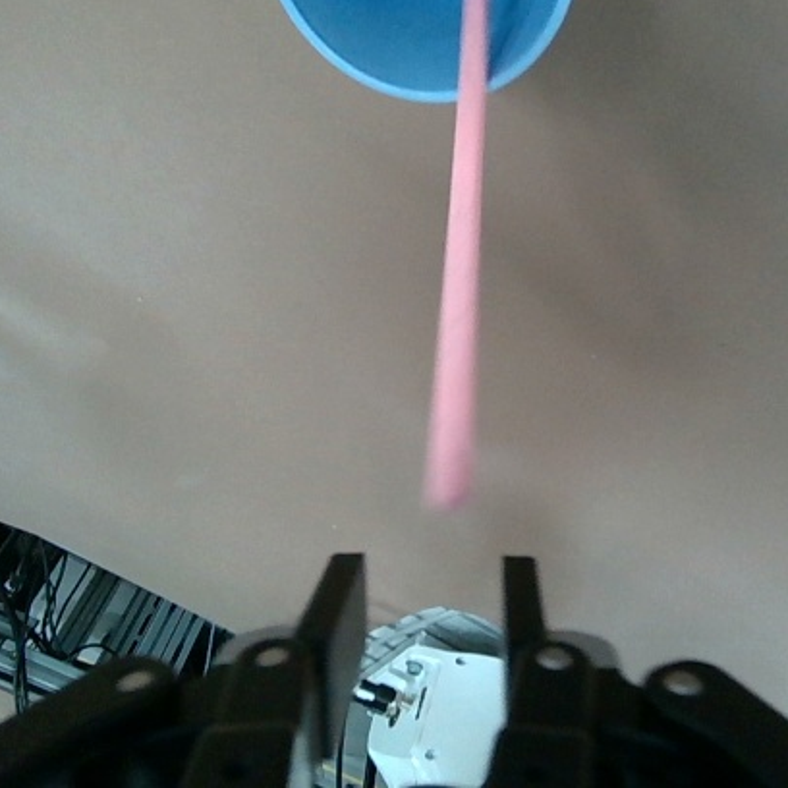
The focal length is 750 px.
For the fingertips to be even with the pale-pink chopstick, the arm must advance 13 millimeters.
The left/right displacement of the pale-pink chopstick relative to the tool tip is 3 millimeters to the right.
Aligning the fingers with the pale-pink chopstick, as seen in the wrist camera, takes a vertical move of 40 millimeters up.
